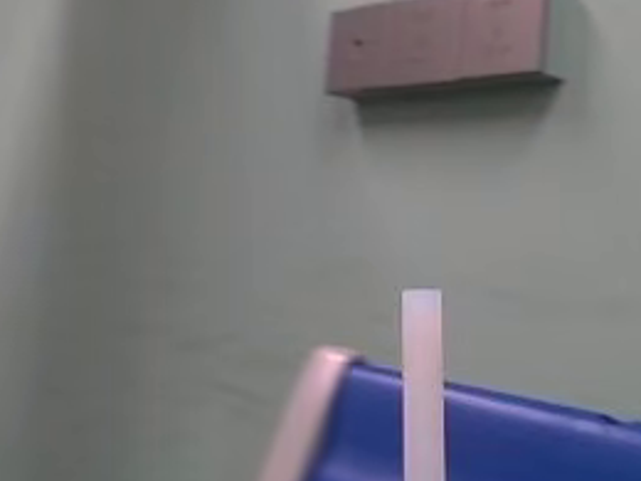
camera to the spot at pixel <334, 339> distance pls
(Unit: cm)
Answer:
98.6 cm.
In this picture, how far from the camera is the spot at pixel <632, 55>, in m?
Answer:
0.764 m.
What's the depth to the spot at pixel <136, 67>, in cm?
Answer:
131.7 cm.
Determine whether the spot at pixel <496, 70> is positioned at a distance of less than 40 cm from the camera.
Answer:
Nope.
